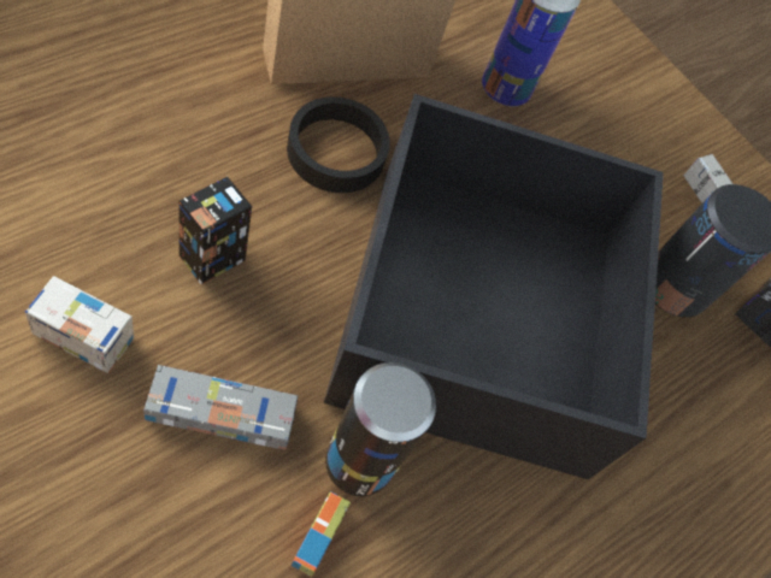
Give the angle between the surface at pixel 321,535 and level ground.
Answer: 0 degrees
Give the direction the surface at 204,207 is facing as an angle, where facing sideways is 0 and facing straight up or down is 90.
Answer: 90 degrees
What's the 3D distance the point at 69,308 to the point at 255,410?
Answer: 15.4 centimetres
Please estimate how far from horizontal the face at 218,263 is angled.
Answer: 90 degrees
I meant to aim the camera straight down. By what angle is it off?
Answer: 31 degrees
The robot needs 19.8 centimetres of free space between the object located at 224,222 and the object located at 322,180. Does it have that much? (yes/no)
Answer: no
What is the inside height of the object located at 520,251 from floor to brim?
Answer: 9.4 centimetres
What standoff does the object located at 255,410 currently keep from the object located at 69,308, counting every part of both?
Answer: 3.3 centimetres
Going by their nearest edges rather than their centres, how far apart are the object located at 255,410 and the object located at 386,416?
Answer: 3.0 centimetres
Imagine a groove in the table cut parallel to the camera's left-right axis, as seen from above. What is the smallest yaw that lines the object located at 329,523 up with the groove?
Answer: 64 degrees
